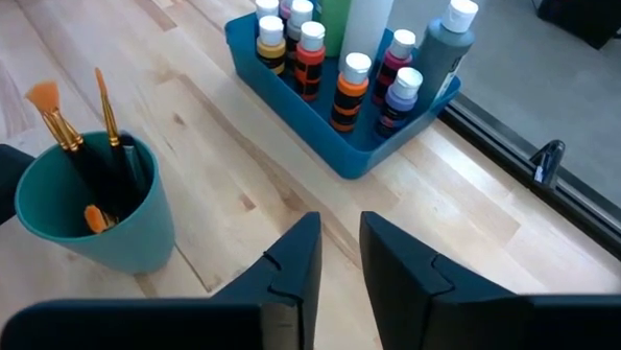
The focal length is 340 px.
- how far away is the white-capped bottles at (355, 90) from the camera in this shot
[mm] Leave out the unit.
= 369
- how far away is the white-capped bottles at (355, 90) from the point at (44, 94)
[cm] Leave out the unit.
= 27.0
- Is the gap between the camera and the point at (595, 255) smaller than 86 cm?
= yes
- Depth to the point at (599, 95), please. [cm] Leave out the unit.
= 187.6
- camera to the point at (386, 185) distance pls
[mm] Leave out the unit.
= 396
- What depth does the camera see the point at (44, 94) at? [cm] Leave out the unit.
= 21.8
